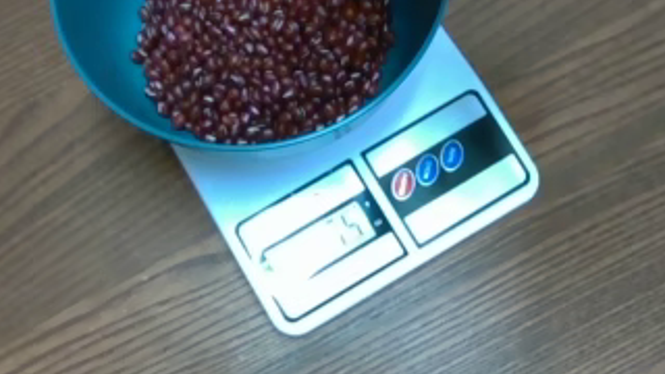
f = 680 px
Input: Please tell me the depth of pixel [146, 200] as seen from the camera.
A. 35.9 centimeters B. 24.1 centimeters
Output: A. 35.9 centimeters
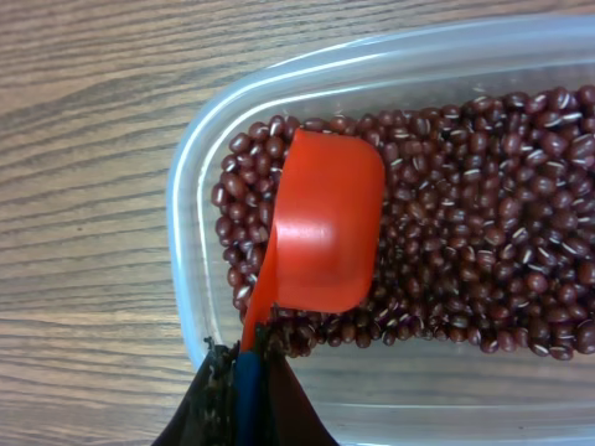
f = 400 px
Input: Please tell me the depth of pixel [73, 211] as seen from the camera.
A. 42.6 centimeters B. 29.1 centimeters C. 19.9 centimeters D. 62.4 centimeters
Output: C. 19.9 centimeters
